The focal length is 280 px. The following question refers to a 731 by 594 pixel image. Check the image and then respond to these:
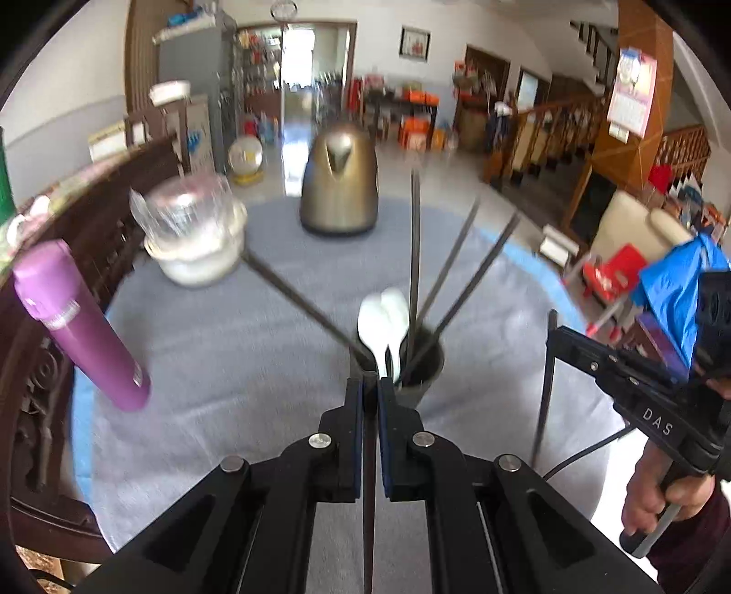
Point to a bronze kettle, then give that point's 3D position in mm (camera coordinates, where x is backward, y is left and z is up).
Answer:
[341,183], at (-435, 40, 218)

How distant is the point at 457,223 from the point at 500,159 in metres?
2.75

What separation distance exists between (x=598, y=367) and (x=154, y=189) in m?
0.86

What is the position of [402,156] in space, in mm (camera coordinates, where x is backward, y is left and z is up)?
(-3065, -464, 1929)

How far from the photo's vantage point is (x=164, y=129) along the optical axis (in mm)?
904

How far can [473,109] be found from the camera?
3601 millimetres

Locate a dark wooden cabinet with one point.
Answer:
[114,201]

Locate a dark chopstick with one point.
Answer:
[369, 503]

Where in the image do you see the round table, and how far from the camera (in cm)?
[206, 366], 31.0 cm

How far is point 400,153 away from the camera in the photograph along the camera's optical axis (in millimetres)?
3213

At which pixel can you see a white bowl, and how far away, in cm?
[194,233], 32.7 cm

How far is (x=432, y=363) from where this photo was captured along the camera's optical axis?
236mm

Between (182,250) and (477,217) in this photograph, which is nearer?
(182,250)

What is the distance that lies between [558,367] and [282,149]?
12.123 feet

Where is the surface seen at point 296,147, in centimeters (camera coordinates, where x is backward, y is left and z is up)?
(-305.9, 86.7, 210.8)

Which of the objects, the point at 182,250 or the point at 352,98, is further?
the point at 352,98

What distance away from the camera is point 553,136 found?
86.84 inches

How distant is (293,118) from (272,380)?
477.8 cm

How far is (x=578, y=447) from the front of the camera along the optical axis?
265 millimetres

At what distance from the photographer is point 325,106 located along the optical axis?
3616 mm

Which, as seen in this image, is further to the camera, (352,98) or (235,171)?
(352,98)

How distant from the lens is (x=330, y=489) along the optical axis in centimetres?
6.4

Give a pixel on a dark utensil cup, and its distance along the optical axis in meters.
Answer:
(423, 366), 0.239 meters
